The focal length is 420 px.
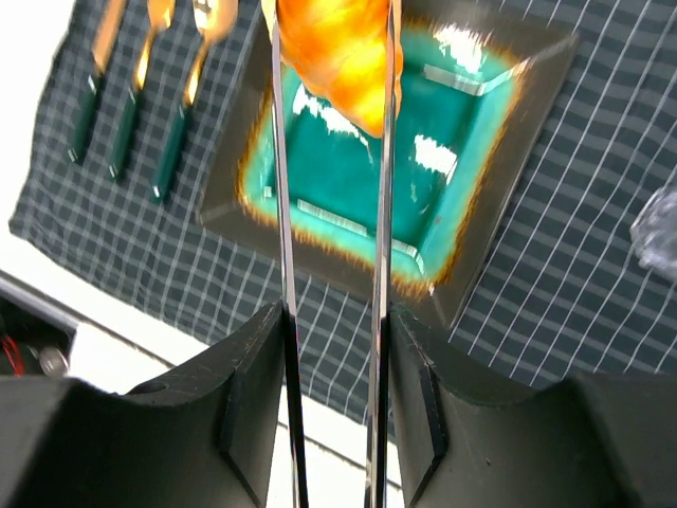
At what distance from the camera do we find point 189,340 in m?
0.358

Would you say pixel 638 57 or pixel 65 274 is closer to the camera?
pixel 638 57

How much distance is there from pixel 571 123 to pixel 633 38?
0.197 ft

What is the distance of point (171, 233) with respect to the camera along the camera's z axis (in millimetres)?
346

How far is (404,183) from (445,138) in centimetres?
4.1

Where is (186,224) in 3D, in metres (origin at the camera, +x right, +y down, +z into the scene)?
(-0.121, -0.022, 0.341)

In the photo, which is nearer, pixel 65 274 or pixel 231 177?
pixel 231 177

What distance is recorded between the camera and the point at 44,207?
0.377m

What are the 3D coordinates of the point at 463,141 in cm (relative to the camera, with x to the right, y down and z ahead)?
(8.7, -7.5, 28.0)

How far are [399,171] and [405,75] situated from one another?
66 millimetres

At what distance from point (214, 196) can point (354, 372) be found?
0.172 m

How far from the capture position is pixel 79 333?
0.386 metres

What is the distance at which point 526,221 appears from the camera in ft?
0.899

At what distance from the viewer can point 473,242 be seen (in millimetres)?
278

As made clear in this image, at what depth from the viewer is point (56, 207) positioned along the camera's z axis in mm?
374

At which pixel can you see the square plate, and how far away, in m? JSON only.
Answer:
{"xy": [535, 74], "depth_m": 0.258}

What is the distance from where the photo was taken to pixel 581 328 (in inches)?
11.11
